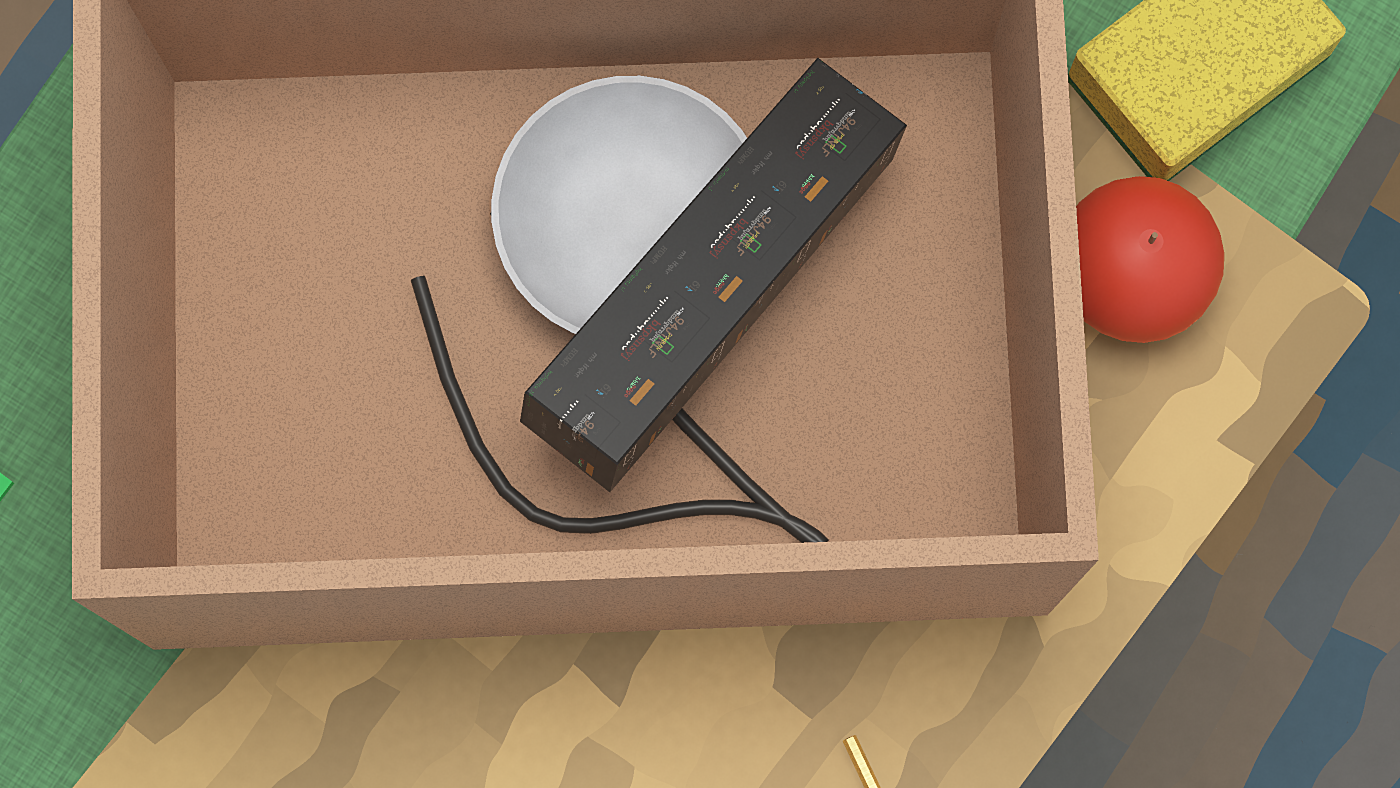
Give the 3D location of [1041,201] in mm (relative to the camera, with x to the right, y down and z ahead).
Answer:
(132, -74, 1171)

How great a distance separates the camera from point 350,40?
1.29 m

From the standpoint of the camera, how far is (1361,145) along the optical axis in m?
2.10

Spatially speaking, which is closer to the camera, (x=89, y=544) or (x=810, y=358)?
(x=89, y=544)

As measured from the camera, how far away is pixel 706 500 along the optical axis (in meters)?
1.29

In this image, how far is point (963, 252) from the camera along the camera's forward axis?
4.328 feet

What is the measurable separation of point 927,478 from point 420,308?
0.754ft

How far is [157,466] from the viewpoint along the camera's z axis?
4.115 ft

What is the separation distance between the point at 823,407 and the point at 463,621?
0.19 metres

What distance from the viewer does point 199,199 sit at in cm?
132.4

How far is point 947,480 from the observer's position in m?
1.30

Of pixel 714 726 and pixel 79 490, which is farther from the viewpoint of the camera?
pixel 714 726

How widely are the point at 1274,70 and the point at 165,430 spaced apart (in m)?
0.49

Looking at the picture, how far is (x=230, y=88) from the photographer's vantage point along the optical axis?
1.33 metres

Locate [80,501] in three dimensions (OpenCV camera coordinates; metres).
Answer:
(-0.230, 0.040, 1.129)

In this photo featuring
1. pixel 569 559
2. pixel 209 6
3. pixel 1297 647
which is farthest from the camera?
pixel 1297 647

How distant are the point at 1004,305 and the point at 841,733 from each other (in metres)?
0.20

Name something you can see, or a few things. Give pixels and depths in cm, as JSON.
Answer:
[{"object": "box", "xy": [711, 275], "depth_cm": 123.3}, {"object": "bowl", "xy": [601, 186], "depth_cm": 132.1}]
